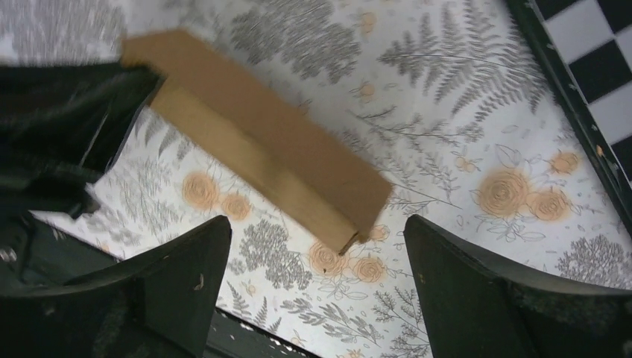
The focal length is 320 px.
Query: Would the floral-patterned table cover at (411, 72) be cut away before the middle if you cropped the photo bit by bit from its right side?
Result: Yes.
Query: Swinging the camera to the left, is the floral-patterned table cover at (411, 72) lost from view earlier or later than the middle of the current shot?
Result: Earlier.
